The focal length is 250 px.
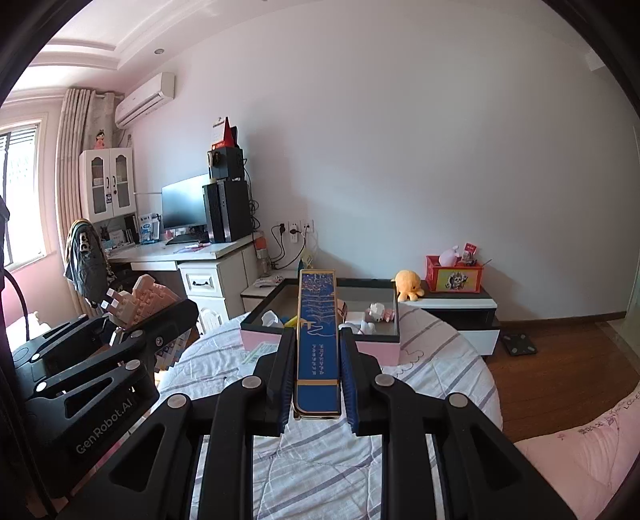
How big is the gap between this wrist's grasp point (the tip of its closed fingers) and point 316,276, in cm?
3.6

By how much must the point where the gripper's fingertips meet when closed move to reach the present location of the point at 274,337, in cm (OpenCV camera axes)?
(-7.2, 7.2, 28.4)

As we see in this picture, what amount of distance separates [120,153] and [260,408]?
2.774 meters

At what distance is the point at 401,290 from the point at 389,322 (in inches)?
33.37

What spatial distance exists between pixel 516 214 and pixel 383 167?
0.958 metres

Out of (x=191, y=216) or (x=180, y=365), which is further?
(x=191, y=216)

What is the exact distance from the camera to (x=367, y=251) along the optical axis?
1.544 m

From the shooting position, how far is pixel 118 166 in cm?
165.8

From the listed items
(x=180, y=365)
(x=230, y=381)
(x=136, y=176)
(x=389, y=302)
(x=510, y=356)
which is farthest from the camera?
(x=136, y=176)

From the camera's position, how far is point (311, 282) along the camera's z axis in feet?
0.429

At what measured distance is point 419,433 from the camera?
0.051 meters

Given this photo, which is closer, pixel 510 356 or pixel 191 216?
pixel 510 356

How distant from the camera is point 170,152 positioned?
1.678m

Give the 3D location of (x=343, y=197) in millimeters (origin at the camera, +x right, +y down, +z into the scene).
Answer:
(173, -475, 1474)

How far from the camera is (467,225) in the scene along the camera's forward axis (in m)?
1.318

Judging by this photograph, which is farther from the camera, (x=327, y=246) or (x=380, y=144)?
(x=327, y=246)

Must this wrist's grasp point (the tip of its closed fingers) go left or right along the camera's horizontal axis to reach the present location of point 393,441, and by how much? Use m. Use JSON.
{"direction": "right", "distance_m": 0.019}

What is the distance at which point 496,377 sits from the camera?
41.37 inches

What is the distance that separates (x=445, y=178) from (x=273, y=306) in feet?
4.305

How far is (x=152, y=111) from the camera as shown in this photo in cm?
159.1

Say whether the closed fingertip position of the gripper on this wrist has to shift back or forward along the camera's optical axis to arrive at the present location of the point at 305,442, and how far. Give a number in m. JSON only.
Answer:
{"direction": "forward", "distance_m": 0.120}

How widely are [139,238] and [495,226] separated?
3.020 meters

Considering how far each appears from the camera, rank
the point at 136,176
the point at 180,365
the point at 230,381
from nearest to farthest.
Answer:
the point at 230,381 < the point at 180,365 < the point at 136,176

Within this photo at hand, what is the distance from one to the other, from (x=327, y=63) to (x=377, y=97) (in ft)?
1.434

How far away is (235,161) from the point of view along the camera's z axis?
1.372 m

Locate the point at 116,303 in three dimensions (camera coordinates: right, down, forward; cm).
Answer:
(-10.4, 1.5, 9.8)

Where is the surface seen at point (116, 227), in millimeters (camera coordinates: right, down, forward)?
(-2001, -466, 1850)
